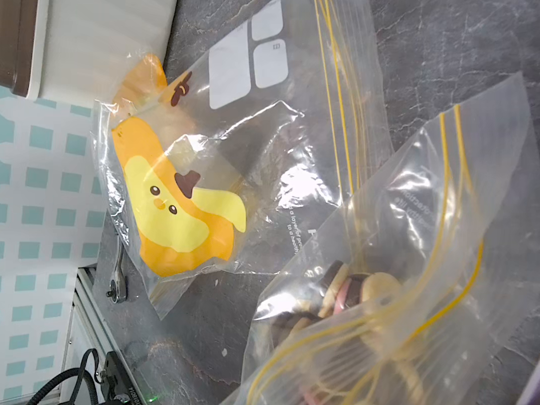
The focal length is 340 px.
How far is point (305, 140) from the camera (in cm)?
19.5
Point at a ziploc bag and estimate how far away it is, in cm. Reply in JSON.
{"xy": [232, 163], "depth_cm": 22.2}
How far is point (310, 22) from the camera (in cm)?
18.9
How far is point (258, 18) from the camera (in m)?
0.204
